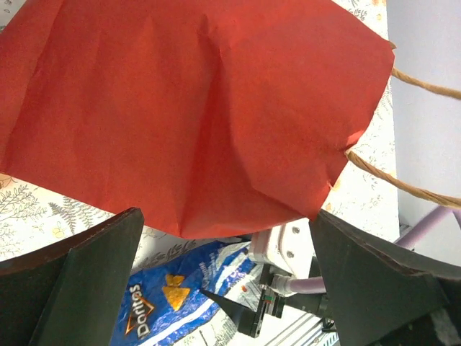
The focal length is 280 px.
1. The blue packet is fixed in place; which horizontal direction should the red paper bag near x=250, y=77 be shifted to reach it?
Left.
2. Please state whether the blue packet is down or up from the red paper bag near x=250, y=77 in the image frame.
Down.
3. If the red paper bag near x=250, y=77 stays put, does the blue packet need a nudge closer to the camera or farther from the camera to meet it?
Closer.
